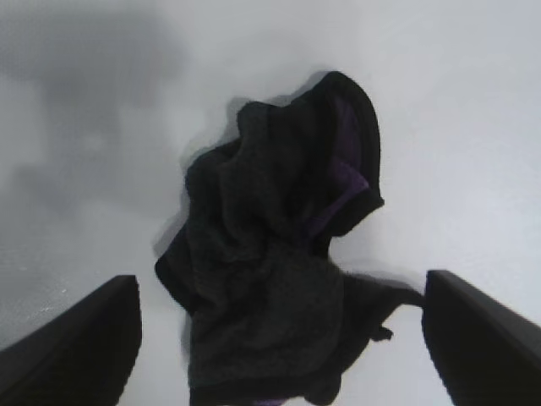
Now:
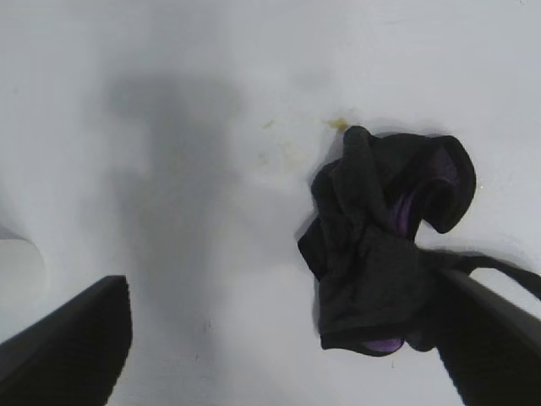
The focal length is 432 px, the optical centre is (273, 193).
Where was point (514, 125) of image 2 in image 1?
[383, 69]
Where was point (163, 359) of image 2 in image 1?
out of view
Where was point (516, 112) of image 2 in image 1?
[387, 51]
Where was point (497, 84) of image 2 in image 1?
[365, 12]
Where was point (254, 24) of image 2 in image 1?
out of view
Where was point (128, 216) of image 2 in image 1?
out of view
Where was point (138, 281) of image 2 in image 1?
out of view
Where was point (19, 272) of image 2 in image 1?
out of view
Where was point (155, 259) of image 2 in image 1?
out of view
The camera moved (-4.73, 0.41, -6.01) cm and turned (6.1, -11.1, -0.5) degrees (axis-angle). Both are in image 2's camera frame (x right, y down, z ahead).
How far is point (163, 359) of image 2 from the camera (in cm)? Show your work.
In image 1: out of view, so can't triangulate
Depth by eye ≈ 27.3 cm
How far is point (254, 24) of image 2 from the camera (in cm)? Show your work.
In image 1: out of view, so can't triangulate
Depth by eye ≈ 26.8 cm
